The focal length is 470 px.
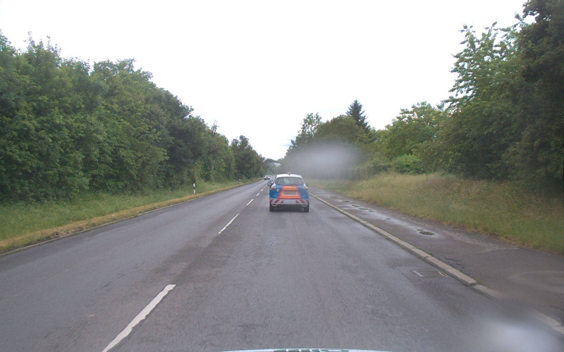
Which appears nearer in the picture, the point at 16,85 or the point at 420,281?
the point at 420,281

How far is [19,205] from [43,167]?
69.6 inches

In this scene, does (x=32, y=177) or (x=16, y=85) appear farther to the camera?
(x=32, y=177)

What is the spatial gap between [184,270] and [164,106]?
38.2m

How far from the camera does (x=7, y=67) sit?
1819 cm

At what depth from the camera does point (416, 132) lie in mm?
52786

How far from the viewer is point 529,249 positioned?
29.2 feet

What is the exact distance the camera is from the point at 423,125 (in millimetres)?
49353

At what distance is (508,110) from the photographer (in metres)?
19.1

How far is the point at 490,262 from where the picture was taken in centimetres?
806

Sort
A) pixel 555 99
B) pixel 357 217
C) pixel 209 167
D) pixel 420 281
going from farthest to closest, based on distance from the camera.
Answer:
pixel 209 167
pixel 357 217
pixel 555 99
pixel 420 281

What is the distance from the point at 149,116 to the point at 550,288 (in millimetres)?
34687

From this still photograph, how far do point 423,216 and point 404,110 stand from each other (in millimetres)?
39392

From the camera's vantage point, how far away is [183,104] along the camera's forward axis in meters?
45.0

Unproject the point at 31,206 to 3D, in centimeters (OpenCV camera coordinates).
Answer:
(-1095, 138, 2037)

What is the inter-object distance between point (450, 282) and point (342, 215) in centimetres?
1169

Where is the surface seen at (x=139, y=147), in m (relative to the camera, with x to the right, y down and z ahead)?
(-9.72, -1.64, 31.22)

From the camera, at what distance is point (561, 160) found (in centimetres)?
1223

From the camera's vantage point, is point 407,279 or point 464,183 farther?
point 464,183

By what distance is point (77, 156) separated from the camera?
22272 millimetres

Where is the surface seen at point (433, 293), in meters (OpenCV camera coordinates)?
(1.96, 1.53, 6.33)

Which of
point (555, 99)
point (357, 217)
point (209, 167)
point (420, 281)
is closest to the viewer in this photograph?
point (420, 281)

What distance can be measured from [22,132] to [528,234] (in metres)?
18.2
